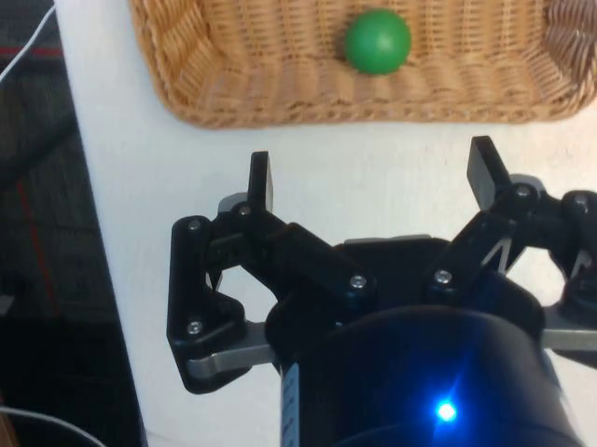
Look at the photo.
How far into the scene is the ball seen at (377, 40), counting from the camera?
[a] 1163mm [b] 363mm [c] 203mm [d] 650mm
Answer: b
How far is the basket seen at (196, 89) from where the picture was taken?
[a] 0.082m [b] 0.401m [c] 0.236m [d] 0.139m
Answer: b
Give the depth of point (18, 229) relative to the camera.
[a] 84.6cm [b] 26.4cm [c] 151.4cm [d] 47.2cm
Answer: c
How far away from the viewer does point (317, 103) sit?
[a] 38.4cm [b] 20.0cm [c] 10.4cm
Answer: a
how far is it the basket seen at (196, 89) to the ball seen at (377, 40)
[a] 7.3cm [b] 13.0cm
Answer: b
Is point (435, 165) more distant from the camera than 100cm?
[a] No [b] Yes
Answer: a
